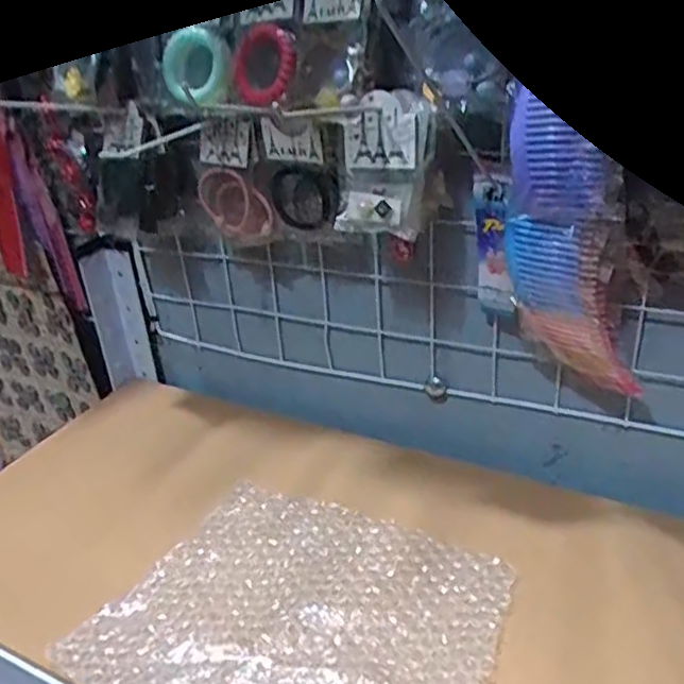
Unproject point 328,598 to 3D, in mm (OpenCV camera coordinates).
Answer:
(-9, 169, 476)

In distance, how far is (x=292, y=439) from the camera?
653mm

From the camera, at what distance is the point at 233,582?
495 millimetres

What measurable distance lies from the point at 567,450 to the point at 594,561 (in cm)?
10.6

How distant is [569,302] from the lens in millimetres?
438

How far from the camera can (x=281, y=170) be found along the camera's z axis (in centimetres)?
52.2

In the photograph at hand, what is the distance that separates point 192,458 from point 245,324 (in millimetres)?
130

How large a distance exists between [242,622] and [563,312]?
0.928ft

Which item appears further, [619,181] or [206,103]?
[206,103]

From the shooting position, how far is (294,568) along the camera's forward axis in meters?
0.501

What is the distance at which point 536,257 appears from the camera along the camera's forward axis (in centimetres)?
43.9

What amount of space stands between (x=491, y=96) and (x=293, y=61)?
131 mm

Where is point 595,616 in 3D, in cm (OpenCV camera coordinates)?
(15.6, 16.9, 44.3)

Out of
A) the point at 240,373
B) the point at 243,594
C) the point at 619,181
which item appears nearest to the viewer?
the point at 619,181

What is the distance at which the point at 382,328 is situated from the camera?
58.9cm

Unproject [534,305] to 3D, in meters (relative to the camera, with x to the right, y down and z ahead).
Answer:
(0.123, -0.023, 0.461)

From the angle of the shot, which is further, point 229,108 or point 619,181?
point 229,108

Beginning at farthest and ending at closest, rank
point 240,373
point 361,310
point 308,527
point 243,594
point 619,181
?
point 240,373, point 361,310, point 308,527, point 243,594, point 619,181

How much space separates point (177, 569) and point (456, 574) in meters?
0.194

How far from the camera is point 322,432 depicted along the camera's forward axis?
0.663 meters

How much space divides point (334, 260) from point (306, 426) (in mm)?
171

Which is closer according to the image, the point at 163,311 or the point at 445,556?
the point at 445,556

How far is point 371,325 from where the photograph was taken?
0.592 metres
